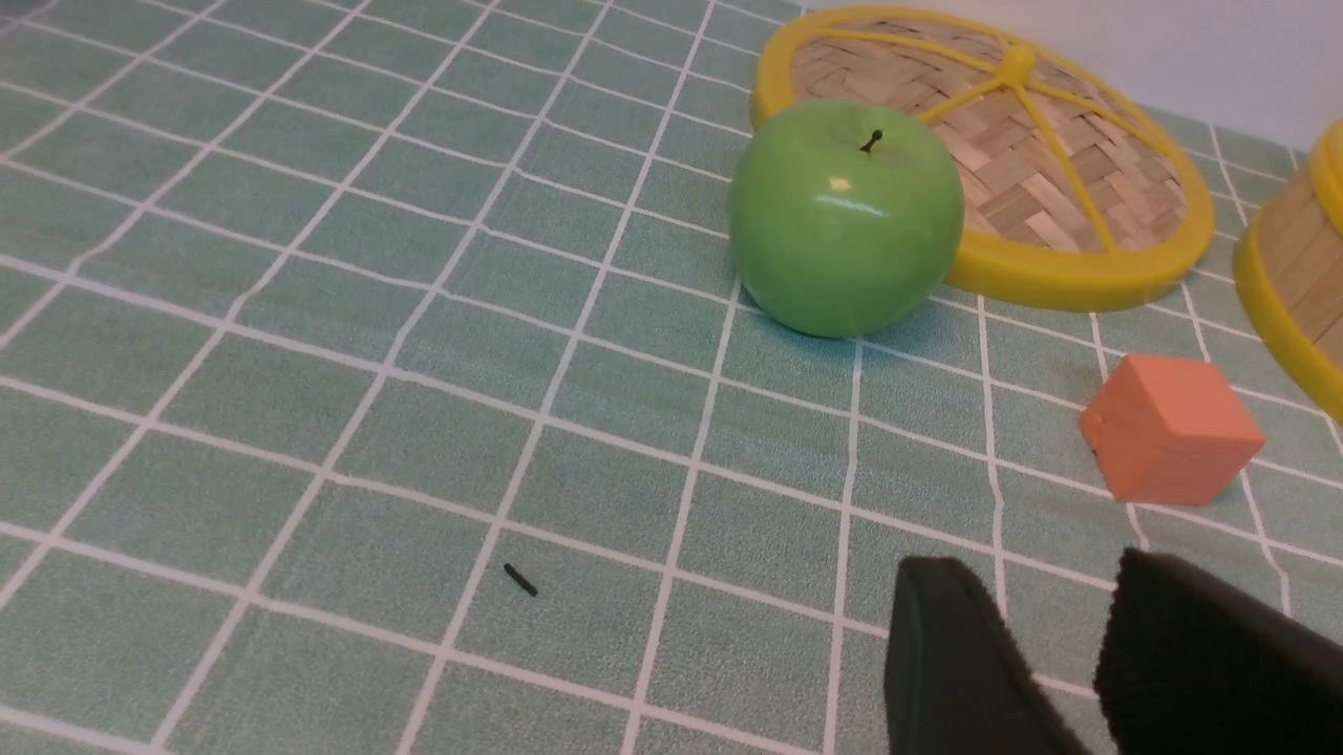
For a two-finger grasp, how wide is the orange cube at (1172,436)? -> My estimate is 48 mm.
